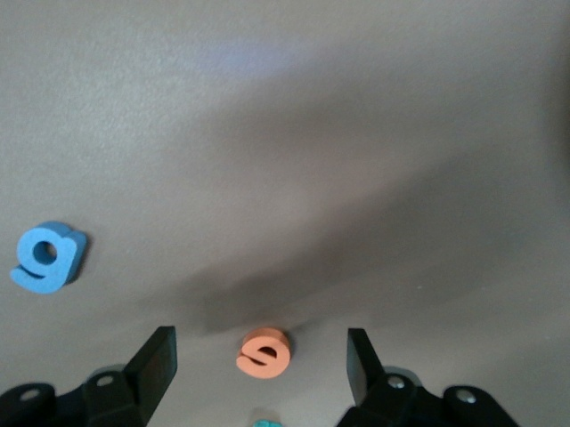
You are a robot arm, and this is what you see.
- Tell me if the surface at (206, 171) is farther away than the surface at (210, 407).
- No
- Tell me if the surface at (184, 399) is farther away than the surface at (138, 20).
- Yes
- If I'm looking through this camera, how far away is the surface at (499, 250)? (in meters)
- 0.167m
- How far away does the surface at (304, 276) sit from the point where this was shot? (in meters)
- 0.168m
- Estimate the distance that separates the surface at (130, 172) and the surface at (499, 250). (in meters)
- 0.177m
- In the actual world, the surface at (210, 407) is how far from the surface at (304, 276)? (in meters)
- 0.095m
